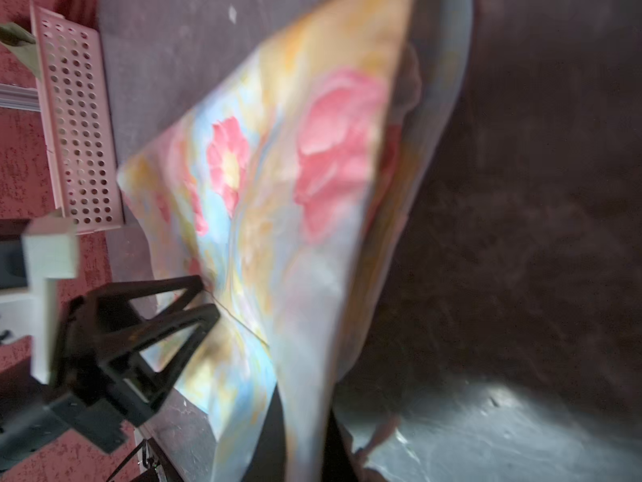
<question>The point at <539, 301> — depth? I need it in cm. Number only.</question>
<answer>9.0</answer>
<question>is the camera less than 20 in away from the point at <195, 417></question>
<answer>yes</answer>
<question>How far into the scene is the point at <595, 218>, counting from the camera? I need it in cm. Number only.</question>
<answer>8.0</answer>
